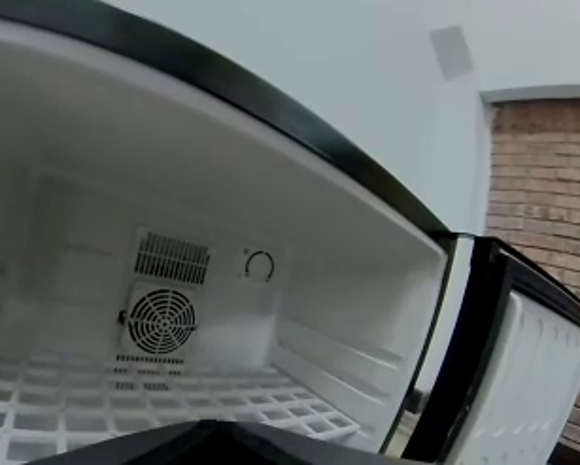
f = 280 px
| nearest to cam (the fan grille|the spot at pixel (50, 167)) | The spot at pixel (50, 167) |
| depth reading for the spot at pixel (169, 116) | 119 mm |
